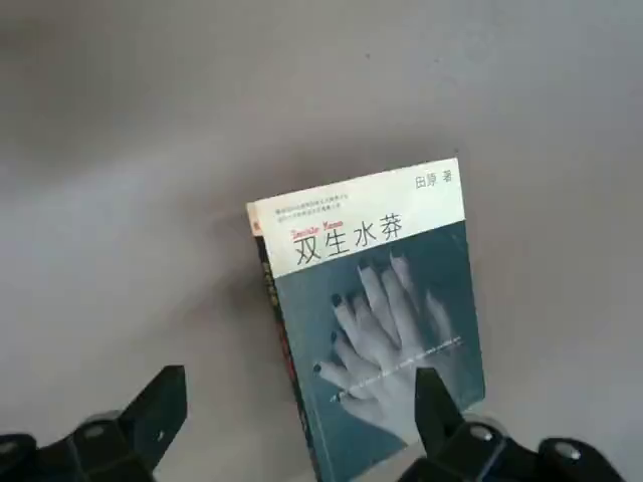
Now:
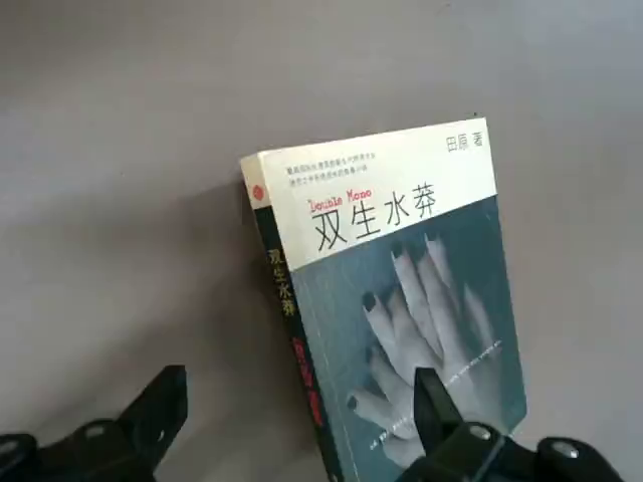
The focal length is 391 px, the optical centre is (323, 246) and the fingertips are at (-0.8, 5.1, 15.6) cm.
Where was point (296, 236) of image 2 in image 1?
[281, 255]
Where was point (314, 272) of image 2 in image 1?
[293, 279]
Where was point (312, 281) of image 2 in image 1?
[291, 285]
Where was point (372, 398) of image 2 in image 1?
[335, 367]
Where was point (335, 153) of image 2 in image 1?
[314, 196]
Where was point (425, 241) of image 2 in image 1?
[390, 257]
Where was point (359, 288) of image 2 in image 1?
[328, 290]
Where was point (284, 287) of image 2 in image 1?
[271, 288]
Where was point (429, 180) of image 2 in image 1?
[396, 211]
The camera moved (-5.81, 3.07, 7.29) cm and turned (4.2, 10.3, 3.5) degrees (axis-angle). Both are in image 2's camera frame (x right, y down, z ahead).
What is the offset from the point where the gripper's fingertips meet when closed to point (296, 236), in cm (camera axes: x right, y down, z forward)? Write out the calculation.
Same point in image 1: (281, 255)
Lens distortion: small
Corrected for the turn = (281, 255) rotated by (-4.2, -10.3, -3.5) degrees = (209, 290)
Disparity in x = 209 − 296 = -87 px
Pixels from centre = 209 − 323 = -114 px
Depth = (focal length × move right − pixels from centre × move ahead) / disparity = (391 × (-5.81) − (-114) × 7.29) / (-87) = (-2271.71 − (-831.06)) / (-87) = -1440.65 / (-87) = 16.6 cm
Right of the camera = (x − centre x) × depth / focal length = (296 − 323) × 16.6 / 391 = -1.1 cm
Down from the camera = (y − centre y) × depth / focal length = (236 − 246) × 16.6 / 391 = -0.4 cm
Offset = (right, down, depth) − fingertips = (-1.1, -0.4, 16.6) − (-0.8, 5.1, 15.6) = (-0.3, -5.5, 1.0) cm
Is that point where the fingertips would close? no
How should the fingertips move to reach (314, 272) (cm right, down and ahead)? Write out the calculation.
Same point in image 1: (293, 279)
Lens distortion: small
Corrected for the turn = (293, 279) rotated by (-4.2, -10.3, -3.5) degrees = (223, 314)
Disparity in x = 223 − 314 = -91 px
Pixels from centre = 223 − 323 = -100 px
Depth = (focal length × move right − pixels from centre × move ahead) / disparity = (391 × (-5.81) − (-100) × 7.29) / (-91) = (-2271.71 − (-729)) / (-91) = -1542.71 / (-91) = 17.0 cm
Right of the camera = (x − centre x) × depth / focal length = (314 − 323) × 17.0 / 391 = -0.4 cm
Down from the camera = (y − centre y) × depth / focal length = (272 − 246) × 17.0 / 391 = 1.1 cm
Offset = (right, down, depth) − fingertips = (-0.4, 1.1, 17.0) − (-0.8, 5.1, 15.6) = (0.4, -4.0, 1.4) cm
Is that point where the fingertips would close? no
